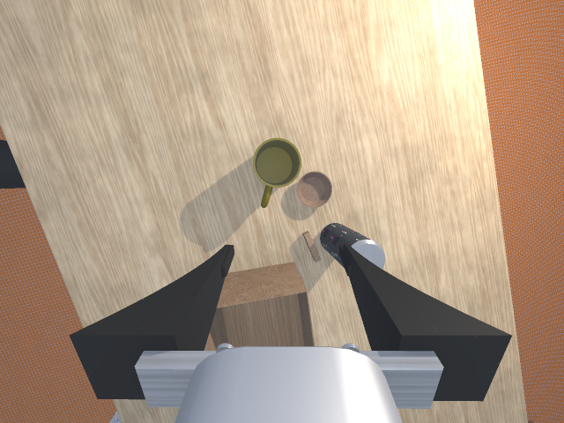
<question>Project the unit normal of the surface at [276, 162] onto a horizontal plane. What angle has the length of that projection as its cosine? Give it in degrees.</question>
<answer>90°</answer>
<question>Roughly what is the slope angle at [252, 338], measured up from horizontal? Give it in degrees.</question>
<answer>0°</answer>
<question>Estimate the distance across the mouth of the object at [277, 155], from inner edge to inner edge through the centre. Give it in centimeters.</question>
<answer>6 centimetres</answer>
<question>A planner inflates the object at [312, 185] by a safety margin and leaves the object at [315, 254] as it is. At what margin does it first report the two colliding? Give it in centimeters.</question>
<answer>4 centimetres</answer>
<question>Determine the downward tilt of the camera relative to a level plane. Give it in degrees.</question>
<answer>81°</answer>
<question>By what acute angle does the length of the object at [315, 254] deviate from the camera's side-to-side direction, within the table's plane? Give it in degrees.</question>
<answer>66°</answer>
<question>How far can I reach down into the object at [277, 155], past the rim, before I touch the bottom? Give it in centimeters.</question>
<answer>6 centimetres</answer>
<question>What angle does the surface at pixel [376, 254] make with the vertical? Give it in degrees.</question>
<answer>89°</answer>
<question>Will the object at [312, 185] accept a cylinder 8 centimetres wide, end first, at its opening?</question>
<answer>no</answer>
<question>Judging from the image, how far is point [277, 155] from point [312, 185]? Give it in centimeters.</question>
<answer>8 centimetres</answer>
